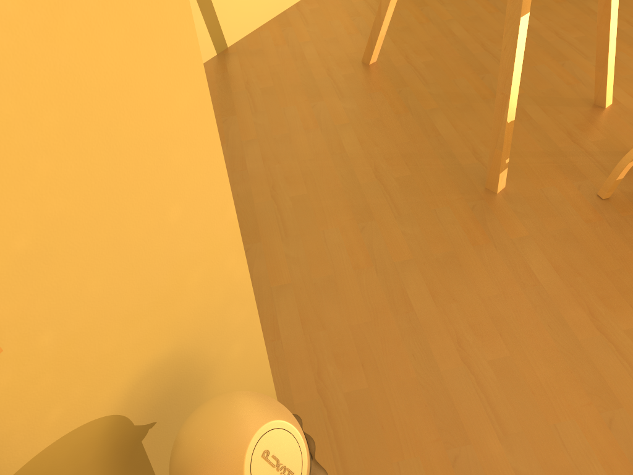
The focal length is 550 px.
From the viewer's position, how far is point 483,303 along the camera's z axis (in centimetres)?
158

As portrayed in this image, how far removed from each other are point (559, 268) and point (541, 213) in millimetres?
243

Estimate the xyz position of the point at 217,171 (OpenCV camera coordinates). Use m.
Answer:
(-0.15, -0.10, 0.86)

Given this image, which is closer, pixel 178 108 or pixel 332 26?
pixel 178 108

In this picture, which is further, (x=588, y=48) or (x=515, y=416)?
(x=588, y=48)

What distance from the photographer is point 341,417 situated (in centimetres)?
136

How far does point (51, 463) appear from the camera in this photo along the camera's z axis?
0.77 m

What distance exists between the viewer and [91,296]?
727mm

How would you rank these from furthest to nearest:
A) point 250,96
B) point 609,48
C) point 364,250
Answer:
point 250,96 > point 609,48 > point 364,250

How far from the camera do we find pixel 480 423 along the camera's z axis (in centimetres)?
132

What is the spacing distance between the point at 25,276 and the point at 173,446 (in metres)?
0.35

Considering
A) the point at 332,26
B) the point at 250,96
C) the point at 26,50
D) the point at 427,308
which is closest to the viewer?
the point at 26,50

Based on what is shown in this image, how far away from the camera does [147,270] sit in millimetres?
802

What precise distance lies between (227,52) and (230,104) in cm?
51

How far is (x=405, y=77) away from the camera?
2519mm

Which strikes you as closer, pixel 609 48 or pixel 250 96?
pixel 609 48

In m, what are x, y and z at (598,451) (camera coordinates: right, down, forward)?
(0.65, 0.49, 1.26)

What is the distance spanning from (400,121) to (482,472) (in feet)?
4.72

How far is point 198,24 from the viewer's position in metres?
2.61

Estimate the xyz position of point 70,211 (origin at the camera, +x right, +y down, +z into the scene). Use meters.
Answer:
(-0.29, -0.03, 0.65)

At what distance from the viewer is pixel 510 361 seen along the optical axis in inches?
56.6

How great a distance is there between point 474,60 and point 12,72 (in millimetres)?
2402

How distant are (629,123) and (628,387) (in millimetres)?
1228
